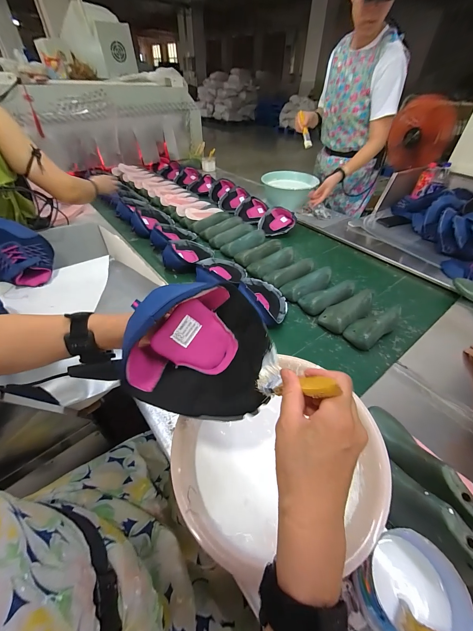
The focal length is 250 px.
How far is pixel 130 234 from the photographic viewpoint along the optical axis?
47.80 inches

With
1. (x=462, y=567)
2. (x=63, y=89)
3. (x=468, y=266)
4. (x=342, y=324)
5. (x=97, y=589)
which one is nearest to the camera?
(x=97, y=589)

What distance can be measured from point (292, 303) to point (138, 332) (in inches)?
25.93

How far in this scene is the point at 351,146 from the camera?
1249 millimetres

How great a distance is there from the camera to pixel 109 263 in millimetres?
936

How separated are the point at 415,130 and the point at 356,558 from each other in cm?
244.0

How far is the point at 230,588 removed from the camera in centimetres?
41.5

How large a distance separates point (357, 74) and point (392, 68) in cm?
14.2

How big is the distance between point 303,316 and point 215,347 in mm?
541

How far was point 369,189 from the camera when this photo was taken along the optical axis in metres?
1.347

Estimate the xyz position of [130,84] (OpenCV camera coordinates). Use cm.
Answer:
(-70.9, -154.2, 175.0)

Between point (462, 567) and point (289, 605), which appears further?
point (462, 567)

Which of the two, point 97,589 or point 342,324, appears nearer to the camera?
point 97,589

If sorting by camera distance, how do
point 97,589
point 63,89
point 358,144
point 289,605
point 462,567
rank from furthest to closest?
1. point 63,89
2. point 358,144
3. point 462,567
4. point 97,589
5. point 289,605

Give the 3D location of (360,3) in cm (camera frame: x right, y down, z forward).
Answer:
(43.2, -107.9, 88.9)

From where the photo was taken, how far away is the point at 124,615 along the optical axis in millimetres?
276

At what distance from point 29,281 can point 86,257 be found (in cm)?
18.7

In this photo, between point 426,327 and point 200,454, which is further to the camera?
point 426,327

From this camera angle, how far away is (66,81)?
5.041 feet

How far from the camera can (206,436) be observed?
42.6 cm

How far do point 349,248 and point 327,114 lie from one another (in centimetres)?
72.7

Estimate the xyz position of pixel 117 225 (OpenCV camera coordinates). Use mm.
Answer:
(-620, -463, 1341)

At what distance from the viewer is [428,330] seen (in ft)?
2.415
